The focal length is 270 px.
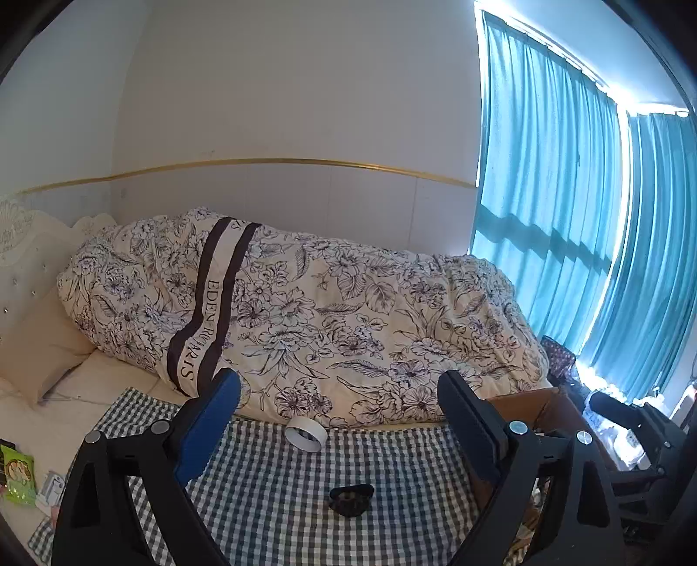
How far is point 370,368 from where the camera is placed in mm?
582

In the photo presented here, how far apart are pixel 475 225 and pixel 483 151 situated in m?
0.413

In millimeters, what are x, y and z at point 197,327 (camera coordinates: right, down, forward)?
(-393, 80, 681)

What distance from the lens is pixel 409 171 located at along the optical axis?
1.105 m

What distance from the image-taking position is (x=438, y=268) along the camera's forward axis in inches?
32.64

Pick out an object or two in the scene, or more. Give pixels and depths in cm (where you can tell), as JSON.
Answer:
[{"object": "checked cloth", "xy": [279, 488], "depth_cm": 37.6}, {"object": "black ring", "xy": [351, 500]}, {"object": "quilt", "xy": [349, 314], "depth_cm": 73.1}]

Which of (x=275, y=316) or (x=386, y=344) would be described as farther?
(x=275, y=316)

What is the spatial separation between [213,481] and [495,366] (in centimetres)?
67.1

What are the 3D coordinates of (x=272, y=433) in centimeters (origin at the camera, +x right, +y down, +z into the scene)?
(-13.5, 27.6, 48.9)

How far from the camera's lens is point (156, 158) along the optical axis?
3.429ft

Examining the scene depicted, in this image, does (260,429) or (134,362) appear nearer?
(260,429)

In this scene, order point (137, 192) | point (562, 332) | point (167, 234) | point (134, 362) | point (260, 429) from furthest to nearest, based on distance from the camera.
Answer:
point (562, 332), point (137, 192), point (167, 234), point (134, 362), point (260, 429)

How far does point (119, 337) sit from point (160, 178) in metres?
0.990

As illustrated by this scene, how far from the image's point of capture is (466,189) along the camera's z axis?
3.678 ft

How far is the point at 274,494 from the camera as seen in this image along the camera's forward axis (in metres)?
0.363

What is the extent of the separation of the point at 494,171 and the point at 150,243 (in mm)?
1591

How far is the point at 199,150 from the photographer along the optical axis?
3.445 ft

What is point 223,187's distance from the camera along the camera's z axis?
1112 mm
